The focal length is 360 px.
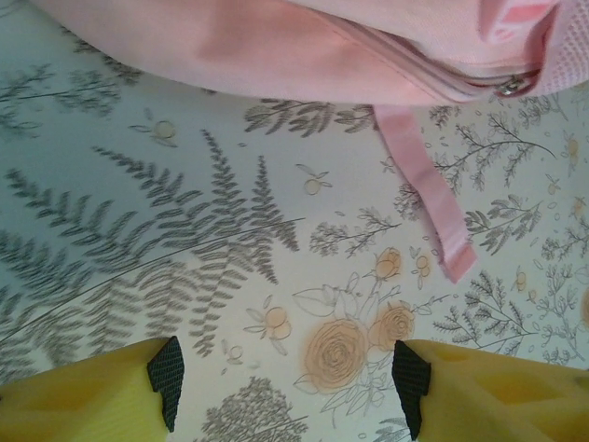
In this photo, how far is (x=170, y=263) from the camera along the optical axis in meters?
0.155

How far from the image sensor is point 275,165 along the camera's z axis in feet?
0.570

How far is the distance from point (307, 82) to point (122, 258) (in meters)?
0.103

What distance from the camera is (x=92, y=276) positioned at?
14.2 cm

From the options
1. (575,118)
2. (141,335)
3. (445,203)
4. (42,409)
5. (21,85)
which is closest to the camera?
(42,409)

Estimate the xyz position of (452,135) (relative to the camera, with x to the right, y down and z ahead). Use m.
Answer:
(0.098, -0.053, 0.224)

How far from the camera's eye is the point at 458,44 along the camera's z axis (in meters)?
0.150

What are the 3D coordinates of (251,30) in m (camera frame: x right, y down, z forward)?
(-0.016, -0.070, 0.132)

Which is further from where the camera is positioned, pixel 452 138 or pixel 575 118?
pixel 575 118

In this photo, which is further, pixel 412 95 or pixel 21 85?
pixel 412 95

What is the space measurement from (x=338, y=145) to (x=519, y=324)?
0.649 ft

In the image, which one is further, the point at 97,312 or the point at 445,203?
the point at 445,203

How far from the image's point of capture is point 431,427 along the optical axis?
0.288 ft

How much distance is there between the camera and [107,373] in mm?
72

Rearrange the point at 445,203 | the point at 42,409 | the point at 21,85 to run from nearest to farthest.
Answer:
the point at 42,409, the point at 21,85, the point at 445,203

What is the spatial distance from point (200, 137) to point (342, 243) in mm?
89

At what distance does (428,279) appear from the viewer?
0.221 metres

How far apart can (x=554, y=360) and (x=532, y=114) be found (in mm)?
194

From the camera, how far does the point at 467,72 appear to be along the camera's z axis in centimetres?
16.9

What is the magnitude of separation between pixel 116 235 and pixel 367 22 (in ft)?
0.416

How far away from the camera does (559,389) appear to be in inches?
2.60

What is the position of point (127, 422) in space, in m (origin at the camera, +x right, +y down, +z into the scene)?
(-0.031, 0.037, 0.067)

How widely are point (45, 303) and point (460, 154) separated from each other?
9.12 inches
